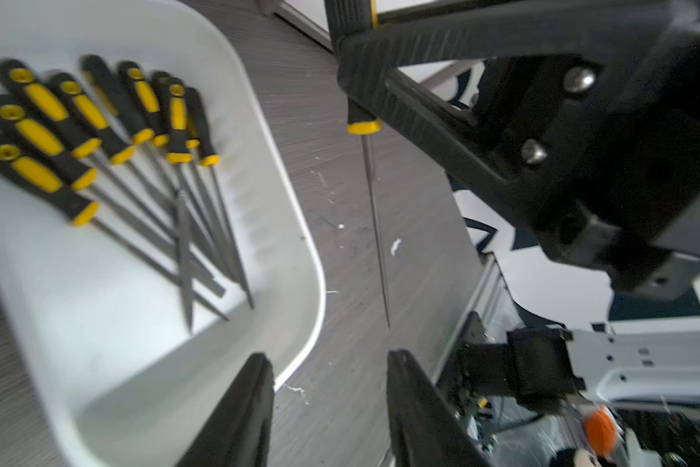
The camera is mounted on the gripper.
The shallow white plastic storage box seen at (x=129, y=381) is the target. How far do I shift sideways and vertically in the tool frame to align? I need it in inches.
left: 5 in; down: 4 in
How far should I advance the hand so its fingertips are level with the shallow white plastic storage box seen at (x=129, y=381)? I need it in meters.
0.06 m
